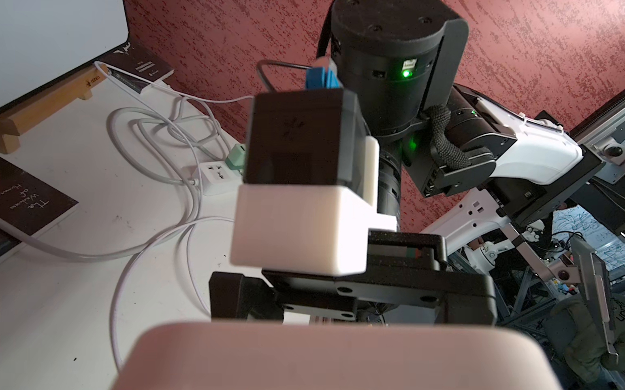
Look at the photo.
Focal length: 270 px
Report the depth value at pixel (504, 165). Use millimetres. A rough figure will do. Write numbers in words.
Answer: Two hundred fifty-nine millimetres
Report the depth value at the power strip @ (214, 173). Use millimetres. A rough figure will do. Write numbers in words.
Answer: Five hundred nineteen millimetres
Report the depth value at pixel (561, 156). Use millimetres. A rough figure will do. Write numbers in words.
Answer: Two hundred seventy-five millimetres
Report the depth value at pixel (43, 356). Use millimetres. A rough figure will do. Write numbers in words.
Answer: Two hundred sixty-nine millimetres
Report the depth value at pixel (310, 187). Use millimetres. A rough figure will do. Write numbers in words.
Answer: Seventy-two millimetres
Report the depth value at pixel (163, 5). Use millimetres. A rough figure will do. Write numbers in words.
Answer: Six hundred forty millimetres
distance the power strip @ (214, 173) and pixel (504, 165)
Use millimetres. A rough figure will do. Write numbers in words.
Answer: Four hundred fifty-two millimetres
